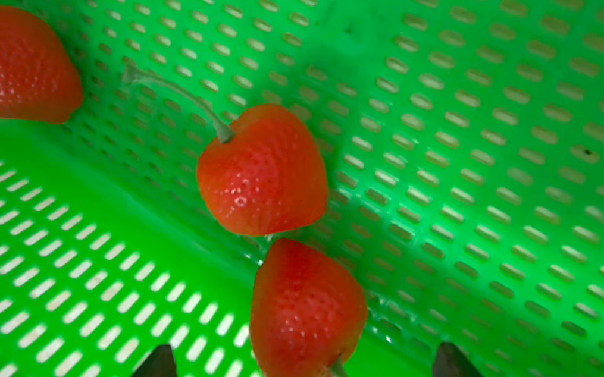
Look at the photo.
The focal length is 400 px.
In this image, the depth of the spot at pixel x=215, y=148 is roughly 14.7 cm.
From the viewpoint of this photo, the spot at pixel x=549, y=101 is 12.8 cm away.
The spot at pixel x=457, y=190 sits 14.5 cm from the camera.
